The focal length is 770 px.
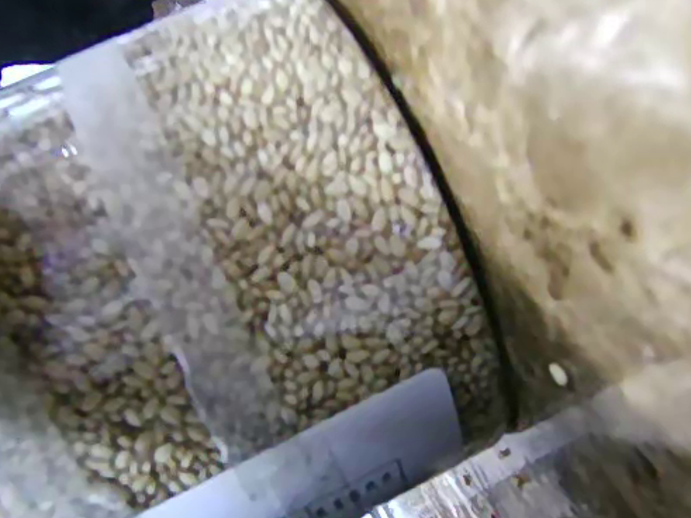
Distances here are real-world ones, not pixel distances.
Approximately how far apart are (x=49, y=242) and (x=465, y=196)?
4.6 cm

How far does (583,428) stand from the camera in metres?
0.083

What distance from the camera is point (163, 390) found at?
0.080m

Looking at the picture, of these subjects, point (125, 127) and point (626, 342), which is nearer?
point (626, 342)

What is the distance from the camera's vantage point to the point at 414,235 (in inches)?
3.39

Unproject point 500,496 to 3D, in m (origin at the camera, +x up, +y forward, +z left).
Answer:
(-0.044, 0.140, -0.029)

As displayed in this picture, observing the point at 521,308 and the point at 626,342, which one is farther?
the point at 521,308

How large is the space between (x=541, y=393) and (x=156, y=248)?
0.047 meters

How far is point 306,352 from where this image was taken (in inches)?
3.29

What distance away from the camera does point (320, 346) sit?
0.084m

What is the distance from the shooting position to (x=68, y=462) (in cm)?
7.7

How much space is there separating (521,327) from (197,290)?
1.41 inches

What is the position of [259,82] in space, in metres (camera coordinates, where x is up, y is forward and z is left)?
(0.019, 0.088, 0.010)

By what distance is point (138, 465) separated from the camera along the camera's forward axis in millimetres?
79

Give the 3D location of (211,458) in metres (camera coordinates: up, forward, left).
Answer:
(-0.022, 0.082, 0.015)

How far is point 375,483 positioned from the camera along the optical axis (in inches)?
3.60

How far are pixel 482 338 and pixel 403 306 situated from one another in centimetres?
1.1

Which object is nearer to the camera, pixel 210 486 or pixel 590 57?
pixel 590 57

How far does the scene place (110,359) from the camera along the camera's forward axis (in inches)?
3.10

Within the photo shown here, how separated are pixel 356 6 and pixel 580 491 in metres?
0.065
